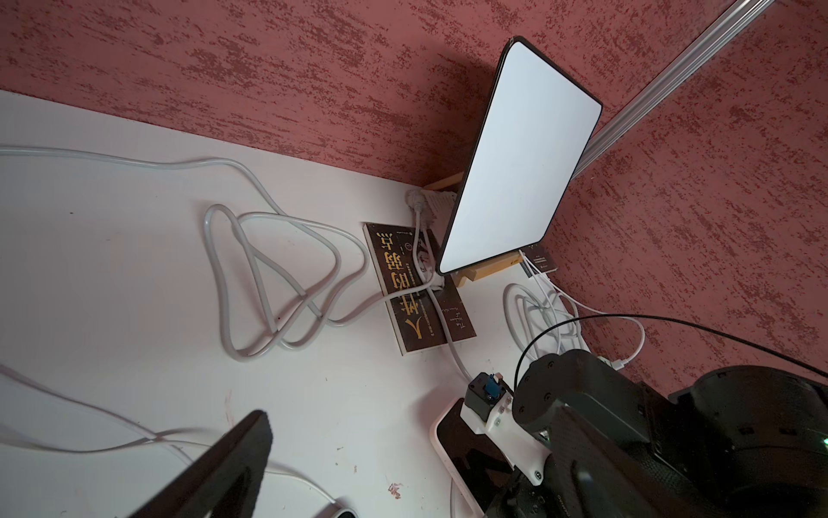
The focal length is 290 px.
lateral and vertical TCP move to the phone: right by 7.7cm, down by 26.0cm
